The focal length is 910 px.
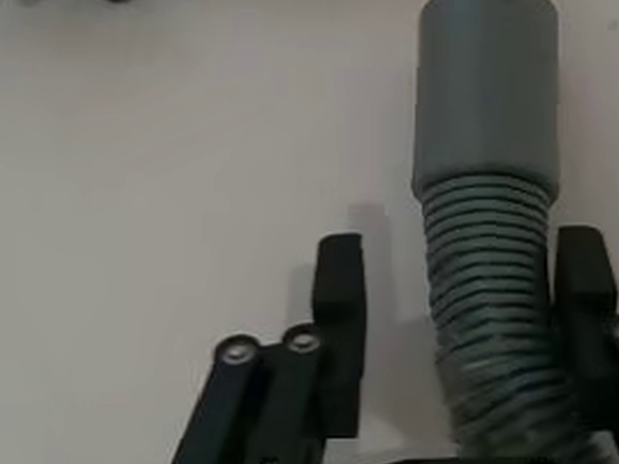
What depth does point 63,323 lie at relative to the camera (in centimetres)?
17.5

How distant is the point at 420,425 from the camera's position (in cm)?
15.4

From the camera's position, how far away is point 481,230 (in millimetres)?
154

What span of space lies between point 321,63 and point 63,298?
0.065 meters

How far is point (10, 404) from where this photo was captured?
6.83 inches

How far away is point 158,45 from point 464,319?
8.3 cm

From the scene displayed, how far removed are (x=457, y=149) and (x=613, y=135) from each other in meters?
0.030

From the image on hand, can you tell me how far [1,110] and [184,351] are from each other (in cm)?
6.5

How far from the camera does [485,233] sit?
0.506 feet

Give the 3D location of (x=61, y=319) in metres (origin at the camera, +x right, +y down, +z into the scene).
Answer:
(-0.045, 0.016, 0.175)

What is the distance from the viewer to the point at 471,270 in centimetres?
15.5

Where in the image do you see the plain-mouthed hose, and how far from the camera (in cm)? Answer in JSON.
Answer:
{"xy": [490, 110], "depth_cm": 14.9}

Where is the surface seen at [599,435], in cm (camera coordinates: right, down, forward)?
(4.7, 3.3, 14.6)

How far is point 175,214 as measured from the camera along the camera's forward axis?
0.175 metres

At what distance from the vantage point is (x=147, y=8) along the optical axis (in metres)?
0.189
